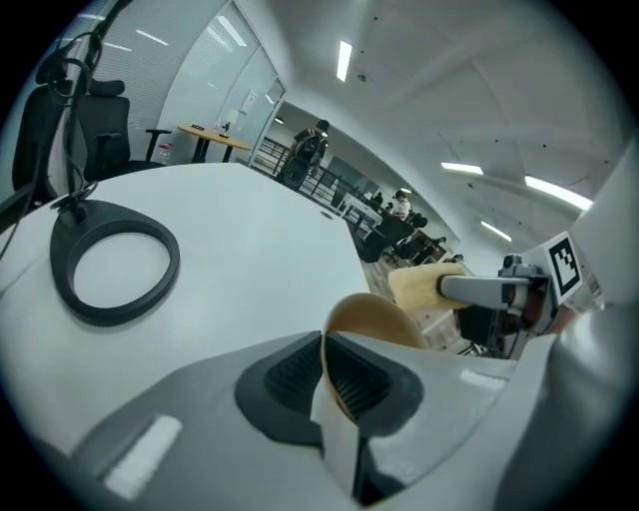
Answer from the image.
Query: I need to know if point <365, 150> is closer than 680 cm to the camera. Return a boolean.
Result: true
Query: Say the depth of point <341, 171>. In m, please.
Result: 4.156 m from the camera.
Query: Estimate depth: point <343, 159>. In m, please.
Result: 3.928 m or so.
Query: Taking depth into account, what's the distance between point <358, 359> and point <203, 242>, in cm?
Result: It comes to 22.4 cm.
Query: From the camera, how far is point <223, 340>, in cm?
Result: I'd say 11.0 cm.
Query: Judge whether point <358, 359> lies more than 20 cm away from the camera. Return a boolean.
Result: false
